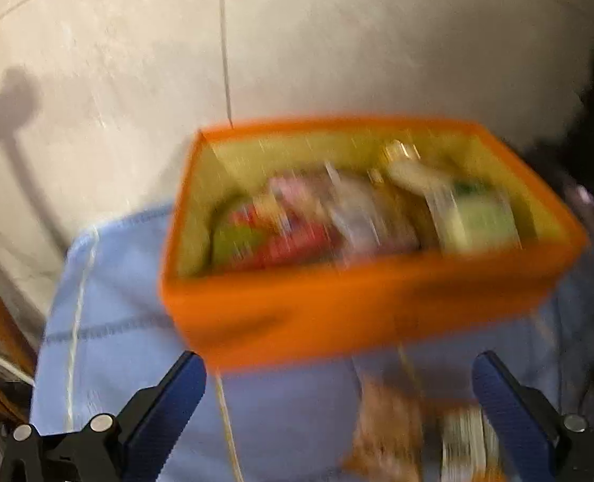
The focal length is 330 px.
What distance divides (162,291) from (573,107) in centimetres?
62.3

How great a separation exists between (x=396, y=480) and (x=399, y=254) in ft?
0.530

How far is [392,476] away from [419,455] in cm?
2.4

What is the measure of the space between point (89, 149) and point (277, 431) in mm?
367

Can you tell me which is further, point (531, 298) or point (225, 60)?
point (225, 60)

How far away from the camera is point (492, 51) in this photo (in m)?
0.313

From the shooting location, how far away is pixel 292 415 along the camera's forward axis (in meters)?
0.224

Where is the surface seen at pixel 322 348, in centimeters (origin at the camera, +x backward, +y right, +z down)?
(-23.8, 1.8, 8.1)

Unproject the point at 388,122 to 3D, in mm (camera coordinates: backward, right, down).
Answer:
(-341, 99, -135)

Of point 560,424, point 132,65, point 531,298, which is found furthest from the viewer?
point 132,65

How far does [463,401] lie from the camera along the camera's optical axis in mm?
219

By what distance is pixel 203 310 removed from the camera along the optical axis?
183 millimetres

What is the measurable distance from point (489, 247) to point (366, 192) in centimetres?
10.9

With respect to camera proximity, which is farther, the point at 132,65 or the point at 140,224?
the point at 140,224

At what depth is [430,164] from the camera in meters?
0.382

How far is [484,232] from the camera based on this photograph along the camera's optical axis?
0.749ft

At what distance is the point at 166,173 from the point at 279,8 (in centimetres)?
23.0

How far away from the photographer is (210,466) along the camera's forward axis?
194 mm

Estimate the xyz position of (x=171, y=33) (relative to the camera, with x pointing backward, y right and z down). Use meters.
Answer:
(-0.267, -0.134, -0.211)

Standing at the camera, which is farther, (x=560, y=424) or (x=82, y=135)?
(x=82, y=135)

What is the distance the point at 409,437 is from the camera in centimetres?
17.9

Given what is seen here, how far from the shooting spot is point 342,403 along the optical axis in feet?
0.752

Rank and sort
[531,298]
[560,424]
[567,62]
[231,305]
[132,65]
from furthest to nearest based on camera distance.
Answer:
[567,62] → [132,65] → [531,298] → [231,305] → [560,424]
